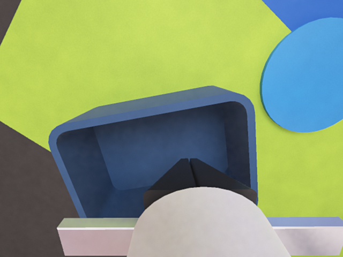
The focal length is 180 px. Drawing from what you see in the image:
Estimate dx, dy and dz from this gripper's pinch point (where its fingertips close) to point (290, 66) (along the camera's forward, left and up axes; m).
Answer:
(0.005, -0.080, 0.078)

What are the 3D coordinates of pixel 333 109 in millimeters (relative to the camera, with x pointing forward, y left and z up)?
(148, -136, 16)

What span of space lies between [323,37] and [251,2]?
0.061 meters

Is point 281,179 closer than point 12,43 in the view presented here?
No

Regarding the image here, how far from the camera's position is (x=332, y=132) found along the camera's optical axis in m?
0.159

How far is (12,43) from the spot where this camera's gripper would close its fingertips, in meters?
0.163

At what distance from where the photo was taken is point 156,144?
15.7cm

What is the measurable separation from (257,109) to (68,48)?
0.160m

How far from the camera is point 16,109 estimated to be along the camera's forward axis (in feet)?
0.486

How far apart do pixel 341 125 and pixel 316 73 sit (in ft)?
0.193

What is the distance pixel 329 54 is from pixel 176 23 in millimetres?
119

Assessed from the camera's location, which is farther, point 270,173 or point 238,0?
point 270,173

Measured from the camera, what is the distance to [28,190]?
1108mm

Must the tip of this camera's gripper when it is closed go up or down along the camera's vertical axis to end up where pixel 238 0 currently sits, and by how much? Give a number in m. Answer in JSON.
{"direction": "up", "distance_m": 0.122}

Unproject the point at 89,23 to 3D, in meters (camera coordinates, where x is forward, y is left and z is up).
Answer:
(0.129, 0.060, 0.077)

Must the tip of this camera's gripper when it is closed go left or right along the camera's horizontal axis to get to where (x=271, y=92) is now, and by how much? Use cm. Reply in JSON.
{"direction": "right", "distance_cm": 6.8}

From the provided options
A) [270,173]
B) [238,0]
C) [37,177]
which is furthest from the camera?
[37,177]

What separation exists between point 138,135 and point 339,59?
17.1 cm

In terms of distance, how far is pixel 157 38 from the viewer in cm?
13.3

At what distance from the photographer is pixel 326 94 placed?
0.472 ft

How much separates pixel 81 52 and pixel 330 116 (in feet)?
0.693

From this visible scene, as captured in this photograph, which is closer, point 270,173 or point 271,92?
point 271,92

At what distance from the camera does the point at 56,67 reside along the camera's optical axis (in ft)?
0.454

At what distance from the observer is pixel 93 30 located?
0.430ft

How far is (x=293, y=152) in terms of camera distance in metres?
0.165

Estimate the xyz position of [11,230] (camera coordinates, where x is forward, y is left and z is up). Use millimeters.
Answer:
(1206, 1104, -706)

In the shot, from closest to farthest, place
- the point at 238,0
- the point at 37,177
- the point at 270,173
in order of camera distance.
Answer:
the point at 238,0 → the point at 270,173 → the point at 37,177
